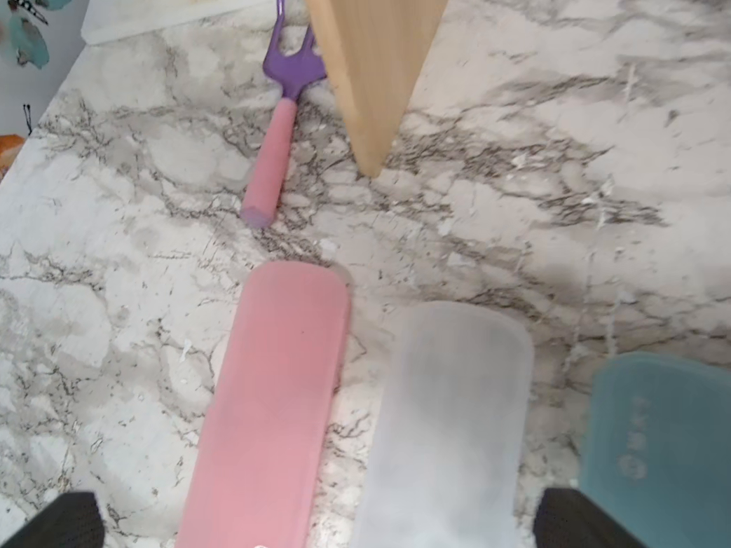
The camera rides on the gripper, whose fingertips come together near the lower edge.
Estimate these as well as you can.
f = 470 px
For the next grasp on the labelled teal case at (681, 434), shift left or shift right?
right
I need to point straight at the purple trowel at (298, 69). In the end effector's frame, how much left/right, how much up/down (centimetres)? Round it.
1 centimetre to the left; 4 centimetres up
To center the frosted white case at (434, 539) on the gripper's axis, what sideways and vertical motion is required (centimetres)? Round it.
7 centimetres to the right; 15 centimetres down
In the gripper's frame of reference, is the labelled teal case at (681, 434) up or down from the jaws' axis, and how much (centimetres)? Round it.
8 centimetres down
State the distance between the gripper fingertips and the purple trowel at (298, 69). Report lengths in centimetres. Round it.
37 centimetres
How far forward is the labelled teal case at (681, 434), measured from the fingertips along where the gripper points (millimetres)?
105 millimetres
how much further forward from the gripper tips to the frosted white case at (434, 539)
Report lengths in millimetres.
101 millimetres
